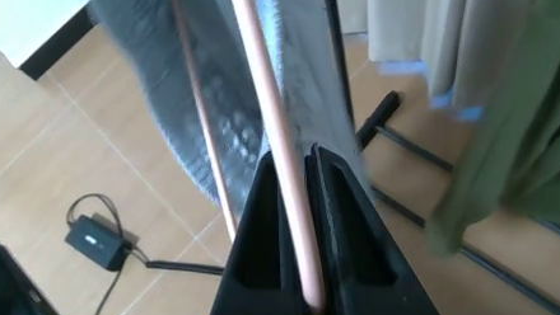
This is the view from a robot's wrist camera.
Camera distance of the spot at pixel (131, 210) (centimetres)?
About 127.6 cm.
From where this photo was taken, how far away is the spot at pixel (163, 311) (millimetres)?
About 1117 mm.
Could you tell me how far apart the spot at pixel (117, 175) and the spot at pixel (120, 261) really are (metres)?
About 0.291 m.
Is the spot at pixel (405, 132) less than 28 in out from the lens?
No.
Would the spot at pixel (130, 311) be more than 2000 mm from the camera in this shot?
No.
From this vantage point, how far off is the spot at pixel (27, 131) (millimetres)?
About 1559 mm.
